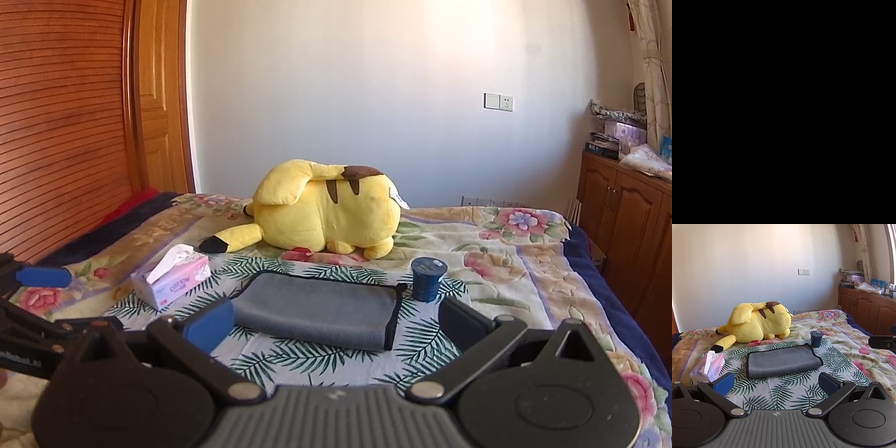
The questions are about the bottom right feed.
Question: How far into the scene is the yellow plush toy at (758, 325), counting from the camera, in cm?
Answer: Maybe 72.7 cm.

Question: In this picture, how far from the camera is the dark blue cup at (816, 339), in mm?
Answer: About 612 mm.

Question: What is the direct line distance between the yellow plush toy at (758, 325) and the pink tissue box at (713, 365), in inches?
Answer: Close to 14.5 in.

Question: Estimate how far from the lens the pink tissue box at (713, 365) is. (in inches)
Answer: Depth: 16.6 in.

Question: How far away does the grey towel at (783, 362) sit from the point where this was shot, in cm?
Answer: It's roughly 51.0 cm from the lens.

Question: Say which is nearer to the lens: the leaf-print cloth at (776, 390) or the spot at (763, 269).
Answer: Pretty sure it's the leaf-print cloth at (776, 390).

